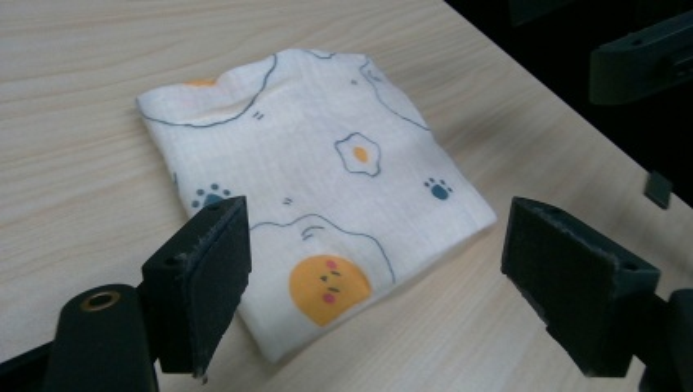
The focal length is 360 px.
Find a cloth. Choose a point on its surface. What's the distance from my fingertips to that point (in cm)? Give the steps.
Where the fingertips would meet: at (376, 219), depth ≈ 11.4 cm
Cloth: at (296, 134), depth ≈ 18.8 cm
Ahead = object depth - fingertip depth = 18.8 - 11.4 = 7.4 cm
Right of the fingertips ≈ -3.6 cm
Down from the fingertips ≈ -4.0 cm
Straight-line distance = √(ahead² + right² + down²) = √(7.4² + (-3.6)² + (-4.0)²) = 9.1 cm
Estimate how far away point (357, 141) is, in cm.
20.1
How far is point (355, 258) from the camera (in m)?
0.166
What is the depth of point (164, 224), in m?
0.159
